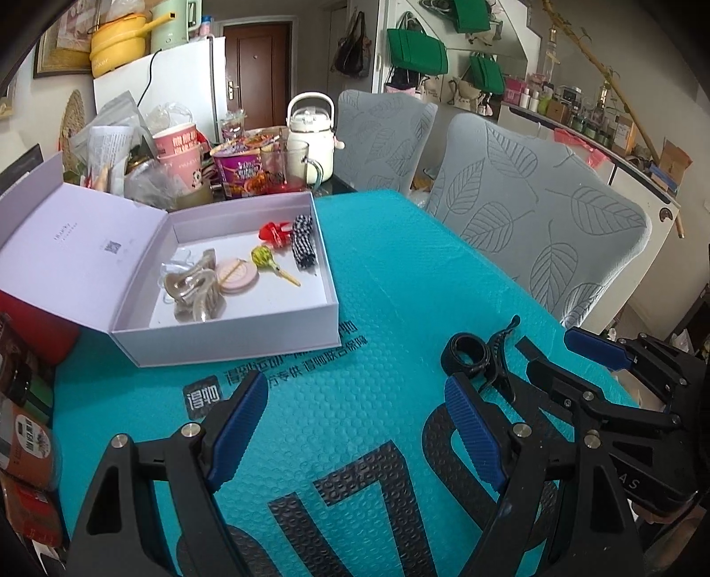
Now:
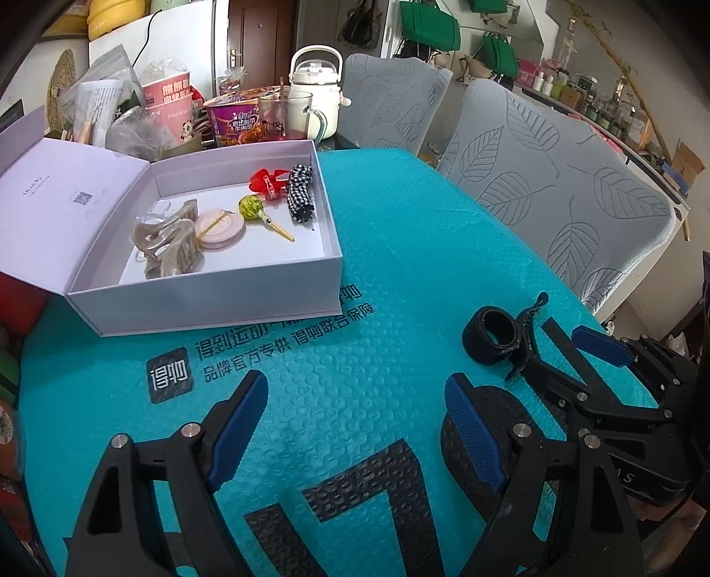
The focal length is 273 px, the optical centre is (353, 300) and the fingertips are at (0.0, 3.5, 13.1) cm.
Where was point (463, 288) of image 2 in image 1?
[443, 317]
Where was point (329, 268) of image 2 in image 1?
[329, 311]
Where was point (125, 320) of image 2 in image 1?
[162, 354]
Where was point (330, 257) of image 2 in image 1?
[329, 303]
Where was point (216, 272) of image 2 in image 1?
[239, 318]
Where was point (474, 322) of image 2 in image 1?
[449, 346]
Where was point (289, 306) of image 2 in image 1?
[298, 341]
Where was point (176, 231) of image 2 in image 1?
[201, 280]
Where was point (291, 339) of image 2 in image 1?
[302, 367]
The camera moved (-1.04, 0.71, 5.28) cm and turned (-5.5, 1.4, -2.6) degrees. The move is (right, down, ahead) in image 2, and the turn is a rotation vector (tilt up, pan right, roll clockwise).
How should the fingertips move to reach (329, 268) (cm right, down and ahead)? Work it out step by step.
Same point in image 1: (329, 311)
Lens distortion: small
Without the rotation = (329, 311) rotated by (5.5, -1.4, 2.6) degrees = (322, 284)
Parallax in y = 284 - 268 = 16 px
Pixels from centre = 284 - 300 = -16 px
Depth = (focal length * move down - pixels from centre * move ahead) / parallax = (273 * 0.71 - (-16) * 5.28) / 16 = (193.83 - (-84.48)) / 16 = 278.31 / 16 = 17.4 cm
Right of the camera = (x - centre x) * depth / focal length = (329 - 353) * 17.4 / 273 = -1.5 cm
Down from the camera = (y - centre y) * depth / focal length = (268 - 300) * 17.4 / 273 = -2.0 cm
From the fingertips = (right, down, depth) - fingertips = (-1.5, -2.0, 17.4) - (0.0, 3.5, 13.1) = (-1.5, -5.5, 4.3) cm
Between the fingers? no
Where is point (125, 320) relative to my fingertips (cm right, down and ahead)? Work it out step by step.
Same point in image 1: (162, 354)
Lens distortion: too large to triangulate
Estimated depth: about 15.9 cm
Right of the camera: about -18.0 cm
Down from the camera: about 1.6 cm
From the fingertips = (right, down, depth) - fingertips = (-18.0, 1.6, 15.9) - (0.0, 3.5, 13.1) = (-18.0, -1.9, 2.8) cm
Between the fingers? no
